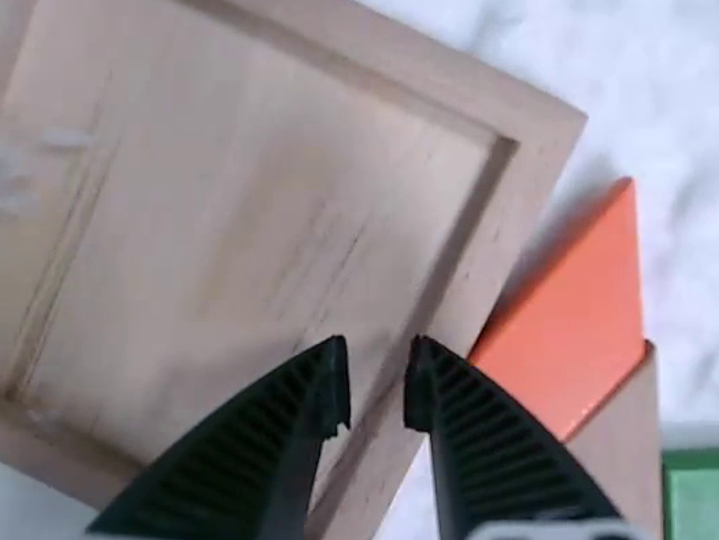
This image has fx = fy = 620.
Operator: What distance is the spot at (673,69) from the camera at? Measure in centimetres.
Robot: 13.3
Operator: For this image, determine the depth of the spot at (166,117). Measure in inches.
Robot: 5.8
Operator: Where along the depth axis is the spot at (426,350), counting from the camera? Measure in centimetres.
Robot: 12.2
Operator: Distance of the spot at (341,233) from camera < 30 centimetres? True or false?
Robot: True
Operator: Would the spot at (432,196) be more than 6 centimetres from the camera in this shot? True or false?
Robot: True
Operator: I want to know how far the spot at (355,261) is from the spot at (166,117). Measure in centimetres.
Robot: 5.6
